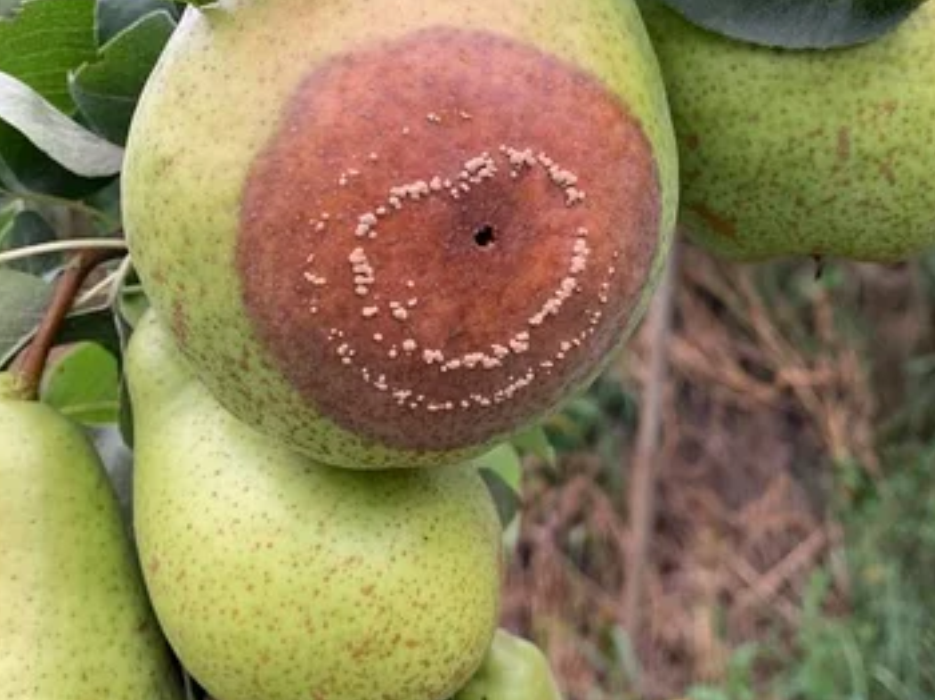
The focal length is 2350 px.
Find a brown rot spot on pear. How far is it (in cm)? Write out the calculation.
Location: (444, 233)
Opposite edges: (289, 372), (610, 94)
Apparent size = sqrt((610 - 289)^2 + (372 - 94)^2) = 425 px
Real size ≈ 6.0 cm
Distance = focal length * real size / apparent size = 2350 * 6.0 / 425 = 33.2 cm
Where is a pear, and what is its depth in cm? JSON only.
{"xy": [407, 140], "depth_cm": 32.6}
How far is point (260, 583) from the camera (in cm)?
37.2
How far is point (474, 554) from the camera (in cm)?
39.1
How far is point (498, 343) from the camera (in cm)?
33.6
